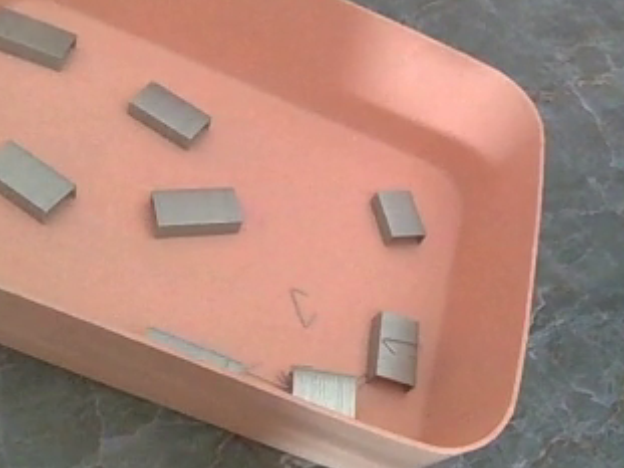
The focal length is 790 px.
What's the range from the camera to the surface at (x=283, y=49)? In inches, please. Around 10.1in.
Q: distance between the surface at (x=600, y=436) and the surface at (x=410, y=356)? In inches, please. Straight line: 2.6in.
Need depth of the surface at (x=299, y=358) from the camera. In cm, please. The depth is 21.9cm.
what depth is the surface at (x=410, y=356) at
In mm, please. Its depth is about 224mm.
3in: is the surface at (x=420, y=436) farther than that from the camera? Yes
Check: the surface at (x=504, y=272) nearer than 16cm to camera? No
